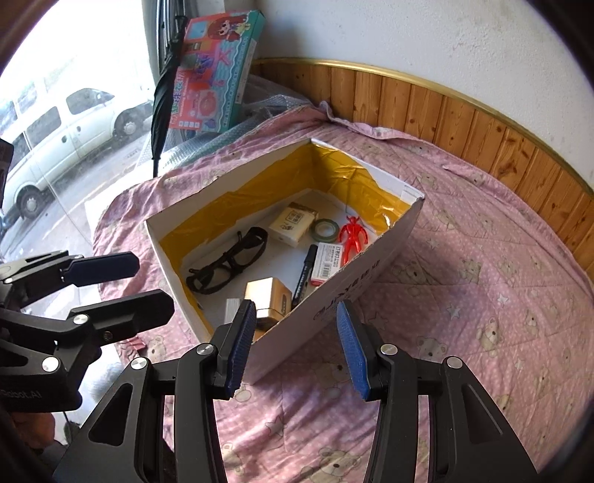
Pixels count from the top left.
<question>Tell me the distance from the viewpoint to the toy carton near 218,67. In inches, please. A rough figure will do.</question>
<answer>about 22in</answer>
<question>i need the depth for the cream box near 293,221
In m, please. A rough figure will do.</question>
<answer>about 0.37m</answer>
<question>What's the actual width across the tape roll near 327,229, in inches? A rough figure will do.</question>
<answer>about 2in</answer>
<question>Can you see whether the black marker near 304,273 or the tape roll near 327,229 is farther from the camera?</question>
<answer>the tape roll</answer>
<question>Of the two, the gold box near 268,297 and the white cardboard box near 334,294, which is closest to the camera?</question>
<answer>the white cardboard box</answer>
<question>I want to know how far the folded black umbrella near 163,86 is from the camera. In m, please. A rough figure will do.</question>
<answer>about 0.52m</answer>
